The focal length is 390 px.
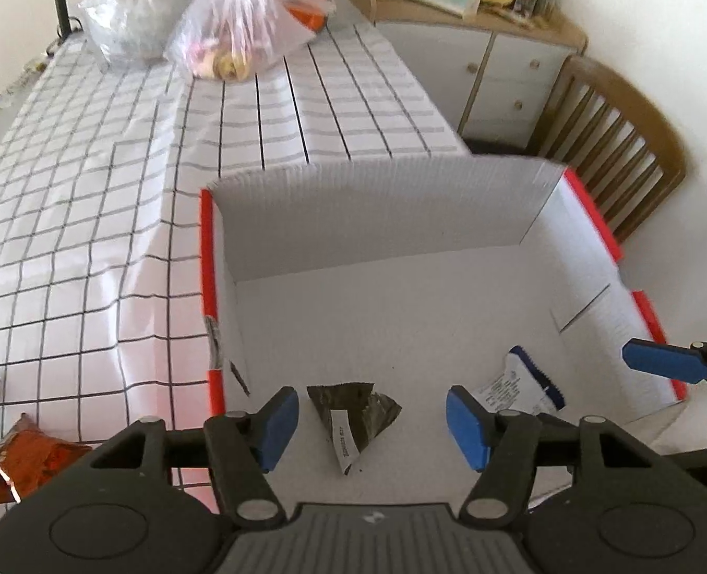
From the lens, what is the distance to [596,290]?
260 mm

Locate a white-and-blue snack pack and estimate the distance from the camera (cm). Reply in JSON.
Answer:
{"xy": [521, 385], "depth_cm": 27.0}

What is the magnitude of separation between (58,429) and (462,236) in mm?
380

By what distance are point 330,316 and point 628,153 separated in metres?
0.849

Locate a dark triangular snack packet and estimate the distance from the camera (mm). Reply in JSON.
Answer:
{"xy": [357, 408], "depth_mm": 226}

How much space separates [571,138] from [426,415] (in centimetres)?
94.4

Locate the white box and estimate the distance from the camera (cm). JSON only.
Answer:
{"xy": [378, 226], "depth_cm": 29.8}

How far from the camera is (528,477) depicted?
0.065 meters

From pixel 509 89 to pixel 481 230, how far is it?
2.444ft

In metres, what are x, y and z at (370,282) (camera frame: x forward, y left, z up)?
(0.324, -0.014, 0.004)

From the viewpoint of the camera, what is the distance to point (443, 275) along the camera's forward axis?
0.335m

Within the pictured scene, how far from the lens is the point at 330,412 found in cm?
24.3

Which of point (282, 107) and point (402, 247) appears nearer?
point (402, 247)

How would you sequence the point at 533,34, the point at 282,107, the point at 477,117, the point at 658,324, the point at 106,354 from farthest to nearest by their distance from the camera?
the point at 477,117 > the point at 533,34 > the point at 282,107 > the point at 106,354 > the point at 658,324

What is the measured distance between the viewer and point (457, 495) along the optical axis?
24.0 centimetres

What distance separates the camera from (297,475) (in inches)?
9.40

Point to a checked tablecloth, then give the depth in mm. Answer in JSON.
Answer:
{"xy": [91, 215], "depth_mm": 339}

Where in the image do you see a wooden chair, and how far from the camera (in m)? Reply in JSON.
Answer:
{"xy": [623, 147], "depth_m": 0.726}

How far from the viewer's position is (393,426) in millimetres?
264

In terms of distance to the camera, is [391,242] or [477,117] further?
[477,117]

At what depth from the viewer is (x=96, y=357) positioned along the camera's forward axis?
265mm

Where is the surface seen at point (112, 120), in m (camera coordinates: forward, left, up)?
(0.428, 0.335, 0.231)
